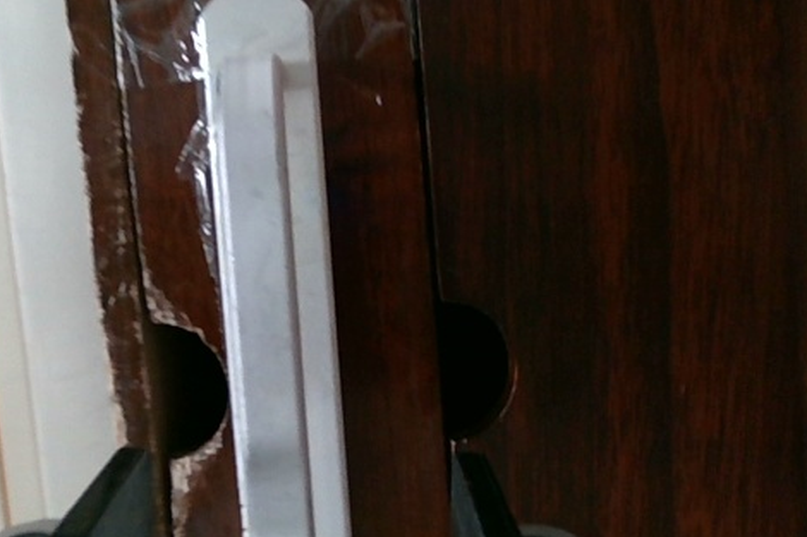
<question>Compute the lateral displacement of the whitish metal bar handle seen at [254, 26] from the center of the fingertips. A rough figure will do.</question>
<answer>1 cm left, more or less.</answer>
<question>In image space from the wrist cam, does the gripper go up or down toward the whitish metal bar handle?</question>
<answer>Go up to aim at the whitish metal bar handle.</answer>
